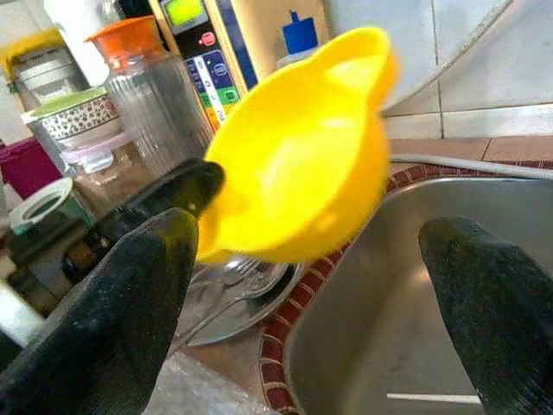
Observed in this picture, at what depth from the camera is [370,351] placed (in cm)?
38.3

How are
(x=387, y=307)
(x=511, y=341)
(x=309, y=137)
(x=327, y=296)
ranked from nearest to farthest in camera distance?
(x=511, y=341)
(x=309, y=137)
(x=327, y=296)
(x=387, y=307)

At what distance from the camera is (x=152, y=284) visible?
0.069 meters

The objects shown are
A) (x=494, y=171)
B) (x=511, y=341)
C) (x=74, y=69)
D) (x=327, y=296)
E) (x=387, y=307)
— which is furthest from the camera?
(x=74, y=69)

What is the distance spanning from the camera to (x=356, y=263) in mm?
365

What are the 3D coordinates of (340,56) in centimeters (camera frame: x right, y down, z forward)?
(3.8, -8.5, 20.1)

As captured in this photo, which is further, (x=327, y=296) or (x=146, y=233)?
(x=327, y=296)

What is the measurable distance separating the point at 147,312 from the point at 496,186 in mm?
399

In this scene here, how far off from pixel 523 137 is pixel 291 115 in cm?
32.6

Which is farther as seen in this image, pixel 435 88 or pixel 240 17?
pixel 435 88

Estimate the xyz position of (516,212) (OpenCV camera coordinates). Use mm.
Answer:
(257, 9, 366)

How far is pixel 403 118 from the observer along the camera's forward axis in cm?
47.5

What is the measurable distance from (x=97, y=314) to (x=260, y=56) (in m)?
0.332

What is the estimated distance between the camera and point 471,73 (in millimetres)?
401

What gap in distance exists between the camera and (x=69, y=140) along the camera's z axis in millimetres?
417

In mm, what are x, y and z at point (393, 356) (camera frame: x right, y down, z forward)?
(133, 171, 387)

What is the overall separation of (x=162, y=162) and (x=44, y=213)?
6.19 inches

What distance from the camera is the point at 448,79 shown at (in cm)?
41.7

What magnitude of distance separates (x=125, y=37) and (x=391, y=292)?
16.13 inches

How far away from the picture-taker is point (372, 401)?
0.353 meters

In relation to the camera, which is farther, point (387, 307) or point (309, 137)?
point (387, 307)

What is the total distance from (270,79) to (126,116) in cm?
24.8

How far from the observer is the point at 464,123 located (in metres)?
0.432
